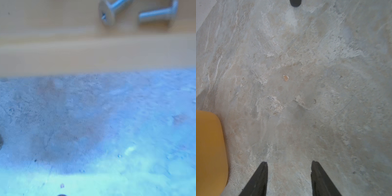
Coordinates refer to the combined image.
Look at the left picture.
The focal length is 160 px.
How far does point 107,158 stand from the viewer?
0.354 feet

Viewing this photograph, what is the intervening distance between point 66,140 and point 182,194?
0.287 ft

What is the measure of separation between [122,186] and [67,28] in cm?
10.1

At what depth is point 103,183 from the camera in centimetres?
11.1

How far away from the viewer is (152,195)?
0.385 ft

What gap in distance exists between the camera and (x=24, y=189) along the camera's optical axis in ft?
0.348

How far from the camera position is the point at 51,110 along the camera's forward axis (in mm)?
98

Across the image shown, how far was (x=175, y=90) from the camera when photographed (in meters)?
0.104

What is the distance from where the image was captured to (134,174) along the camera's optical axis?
0.112m

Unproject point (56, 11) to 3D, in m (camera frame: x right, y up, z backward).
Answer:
(-0.022, 0.041, -0.086)

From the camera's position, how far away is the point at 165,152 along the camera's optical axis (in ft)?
0.365

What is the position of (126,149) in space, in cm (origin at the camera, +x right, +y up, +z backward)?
(1.8, -3.2, -10.8)

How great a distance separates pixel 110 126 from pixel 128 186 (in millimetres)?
44
